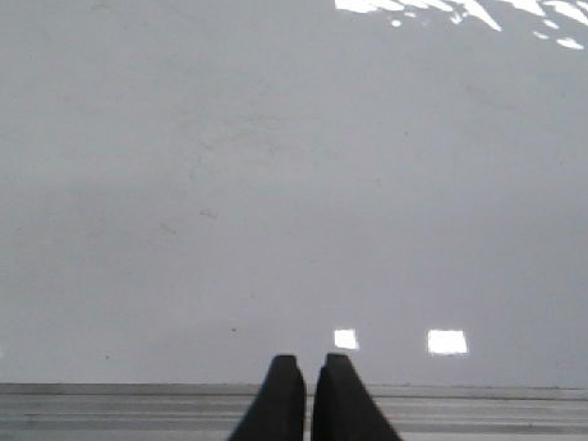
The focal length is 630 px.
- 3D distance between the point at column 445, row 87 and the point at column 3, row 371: 0.149m
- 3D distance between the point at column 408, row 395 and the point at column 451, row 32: 0.107m
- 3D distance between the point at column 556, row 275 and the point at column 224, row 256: 0.095m
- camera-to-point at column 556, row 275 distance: 0.178m
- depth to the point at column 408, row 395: 0.175m
